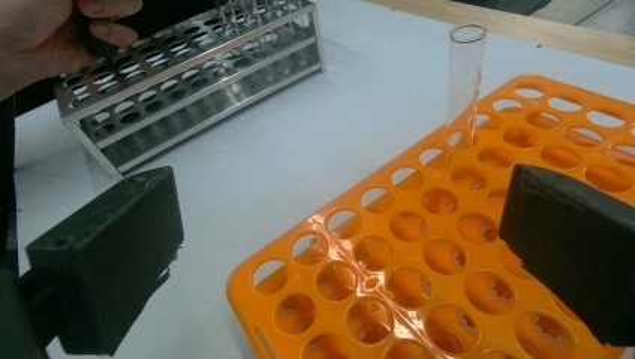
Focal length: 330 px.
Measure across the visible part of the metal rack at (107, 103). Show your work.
True span ≈ 24.0 cm
Edge pixels: (74, 134), (316, 23)
Apparent span = sqrt((316 - 74)^2 + (134 - 23)^2) = 266 px
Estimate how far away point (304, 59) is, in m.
0.35
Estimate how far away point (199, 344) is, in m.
0.19
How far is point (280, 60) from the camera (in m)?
0.34
